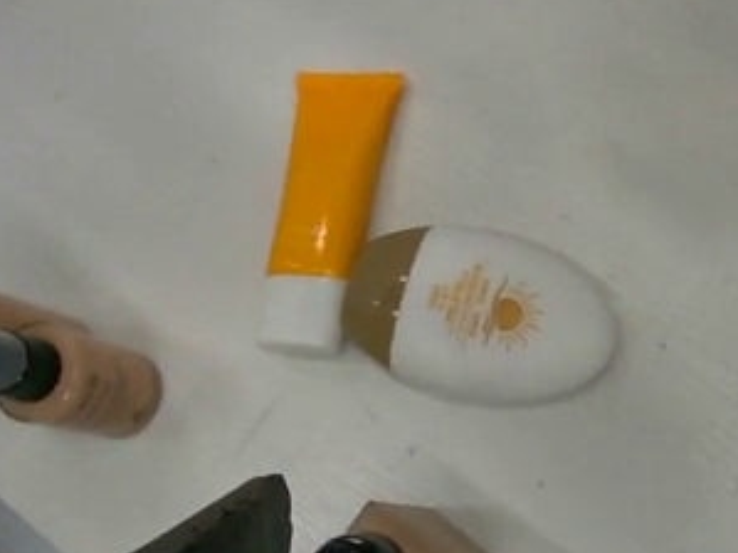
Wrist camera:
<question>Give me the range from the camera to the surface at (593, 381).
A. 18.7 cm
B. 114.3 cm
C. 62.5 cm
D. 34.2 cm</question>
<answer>D. 34.2 cm</answer>
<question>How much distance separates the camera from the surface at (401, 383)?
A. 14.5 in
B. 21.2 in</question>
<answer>A. 14.5 in</answer>
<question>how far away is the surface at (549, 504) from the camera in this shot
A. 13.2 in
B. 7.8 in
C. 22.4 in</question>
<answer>A. 13.2 in</answer>
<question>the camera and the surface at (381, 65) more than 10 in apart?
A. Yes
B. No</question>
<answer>A. Yes</answer>
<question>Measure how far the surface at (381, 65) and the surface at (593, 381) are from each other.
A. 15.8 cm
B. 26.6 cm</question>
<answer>A. 15.8 cm</answer>
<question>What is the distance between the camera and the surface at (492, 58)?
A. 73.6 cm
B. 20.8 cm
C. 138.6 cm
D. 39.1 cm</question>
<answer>D. 39.1 cm</answer>
